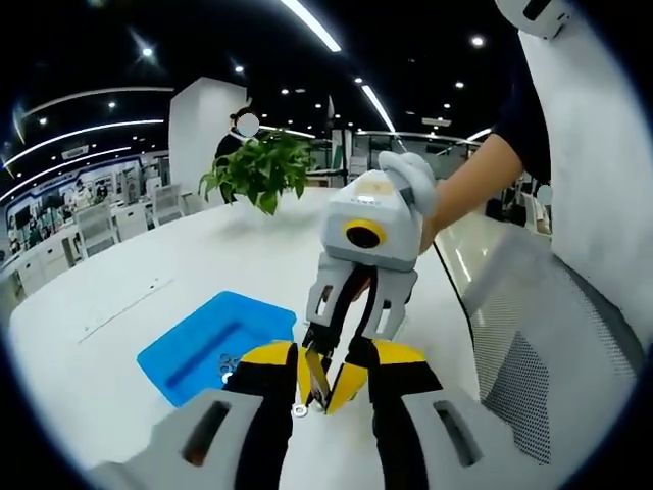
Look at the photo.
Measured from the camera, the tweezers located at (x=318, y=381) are 13 cm away.
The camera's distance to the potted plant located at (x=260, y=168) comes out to 57 cm.
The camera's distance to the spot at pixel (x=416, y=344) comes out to 25 cm.
